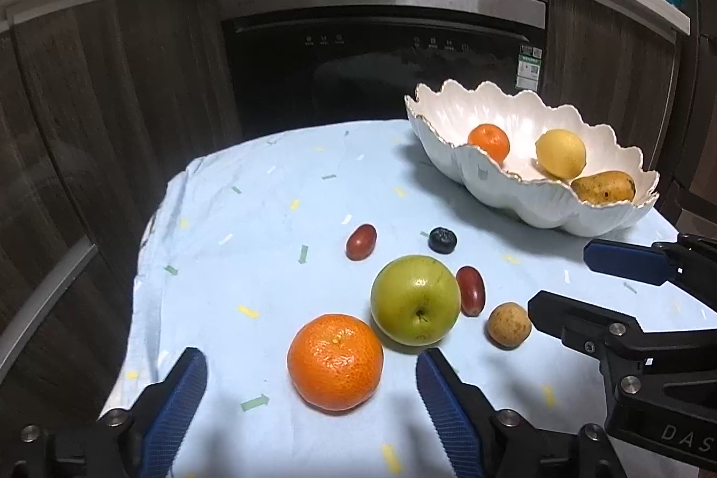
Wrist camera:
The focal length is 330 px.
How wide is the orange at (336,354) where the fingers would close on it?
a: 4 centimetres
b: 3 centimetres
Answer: a
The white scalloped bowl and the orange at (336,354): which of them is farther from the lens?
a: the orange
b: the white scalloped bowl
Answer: b
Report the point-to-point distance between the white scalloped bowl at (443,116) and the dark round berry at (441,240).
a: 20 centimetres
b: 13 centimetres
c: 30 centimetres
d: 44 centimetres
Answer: a
